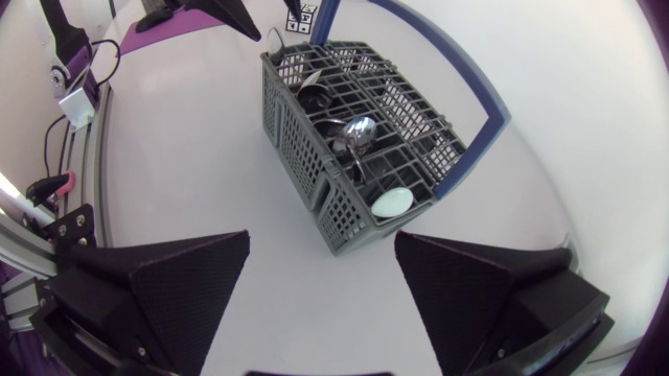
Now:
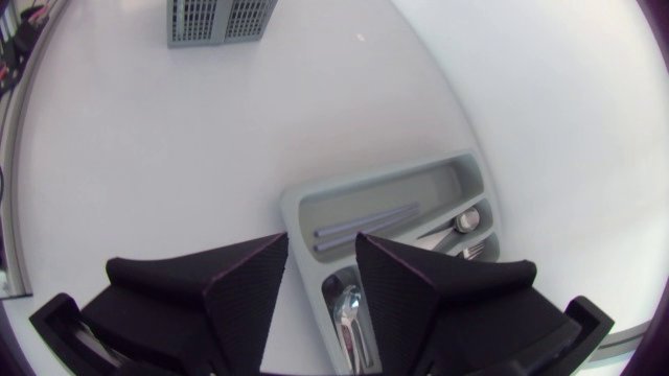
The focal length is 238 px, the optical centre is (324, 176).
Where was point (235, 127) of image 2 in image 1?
hidden
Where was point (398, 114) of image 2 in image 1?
[521, 227]
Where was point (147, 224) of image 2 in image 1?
out of view
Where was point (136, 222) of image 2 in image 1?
out of view
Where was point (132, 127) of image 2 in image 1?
[350, 362]
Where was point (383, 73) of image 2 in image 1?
[502, 188]
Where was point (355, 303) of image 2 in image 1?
out of view
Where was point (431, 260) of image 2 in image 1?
on the gripper
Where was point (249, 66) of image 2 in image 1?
hidden
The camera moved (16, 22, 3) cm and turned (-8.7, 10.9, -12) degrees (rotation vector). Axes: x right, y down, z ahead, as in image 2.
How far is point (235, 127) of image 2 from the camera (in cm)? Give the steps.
In image 1: hidden, so can't triangulate
Depth ≈ 25.2 cm
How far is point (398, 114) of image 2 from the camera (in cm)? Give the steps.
In image 1: (521, 227)
Lens distortion: too large to triangulate
Depth ≈ 38.9 cm
